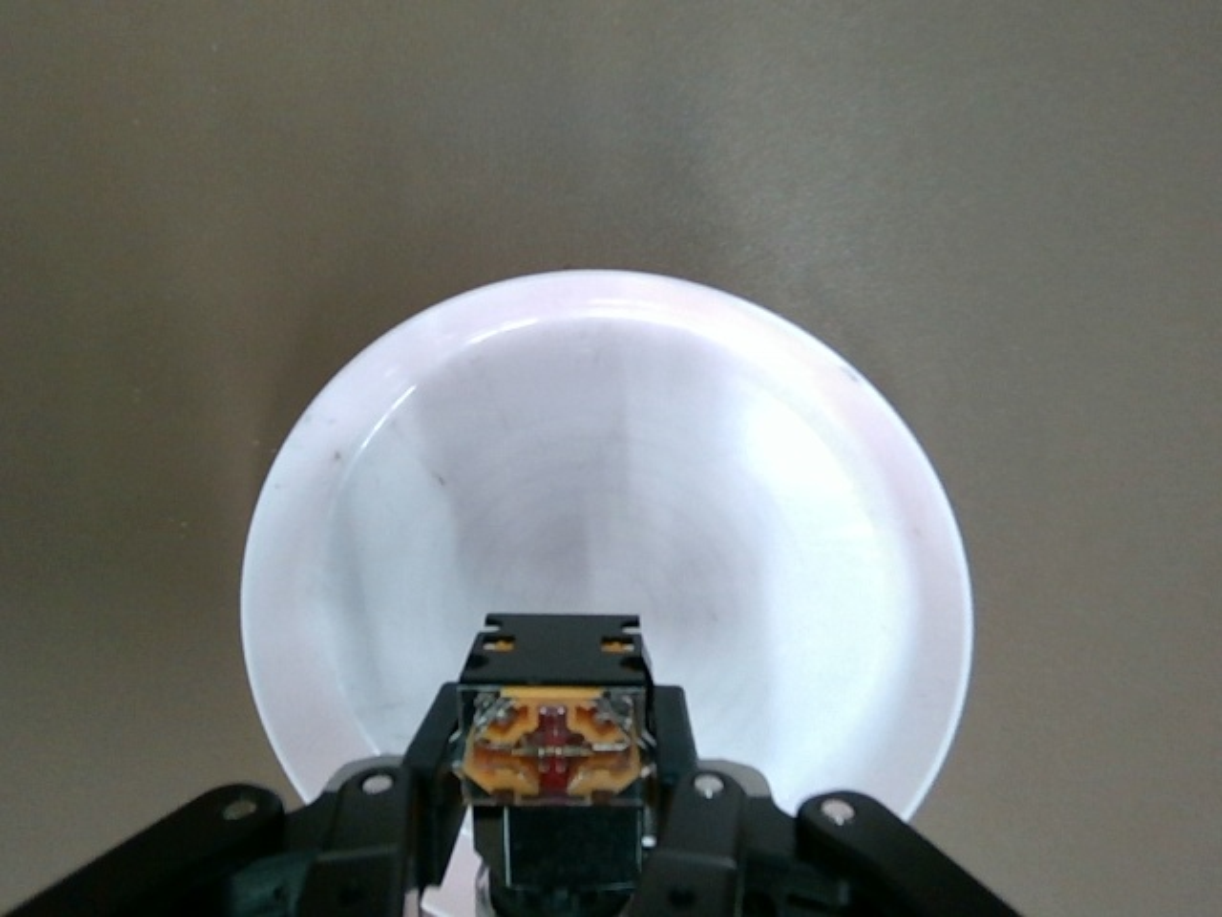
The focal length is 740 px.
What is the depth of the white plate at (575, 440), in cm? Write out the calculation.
Actual size: about 17.9 cm
Opposite edges: (250, 528), (962, 549)
Size in the image = sqrt((962 - 250)^2 + (549 - 528)^2) = 712 px
Depth = focal length * actual size / size in the image = 740 * 17.9 / 712 = 18.6 cm
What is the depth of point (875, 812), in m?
0.108
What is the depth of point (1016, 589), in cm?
19.9
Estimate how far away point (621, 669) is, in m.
0.138
